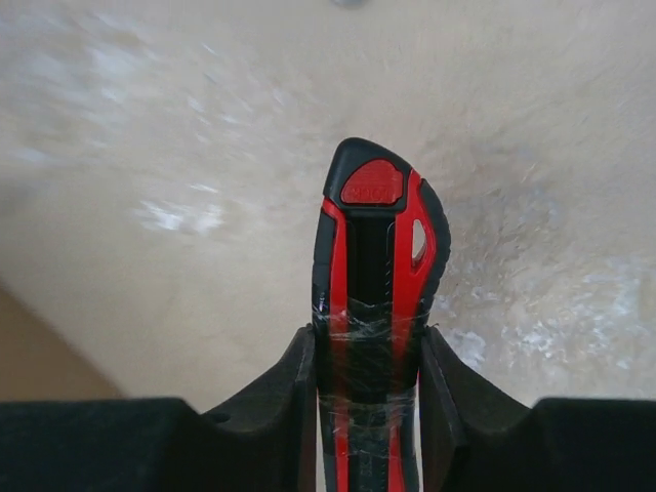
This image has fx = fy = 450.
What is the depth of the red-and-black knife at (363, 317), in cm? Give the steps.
Actual size ≈ 3.2 cm
Edges: (314, 311), (424, 325)
Size in pixels = √((424 − 314)² + (325 − 311)²) = 111 px
Depth = focal length × actual size / size in pixels = 450 × 3.2 / 111 = 13.0 cm
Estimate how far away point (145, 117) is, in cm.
21.2
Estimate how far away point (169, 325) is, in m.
0.23
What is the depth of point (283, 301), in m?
0.22
